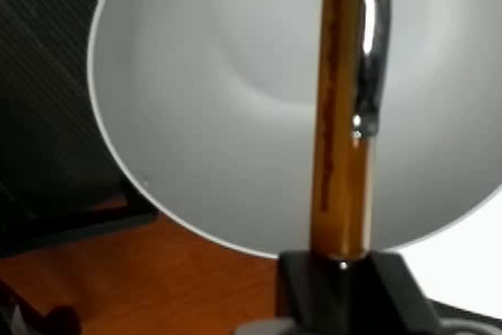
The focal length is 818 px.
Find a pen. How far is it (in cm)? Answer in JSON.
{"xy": [343, 79], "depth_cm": 15.5}
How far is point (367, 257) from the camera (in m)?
0.16
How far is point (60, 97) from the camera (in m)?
1.25
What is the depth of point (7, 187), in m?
1.39
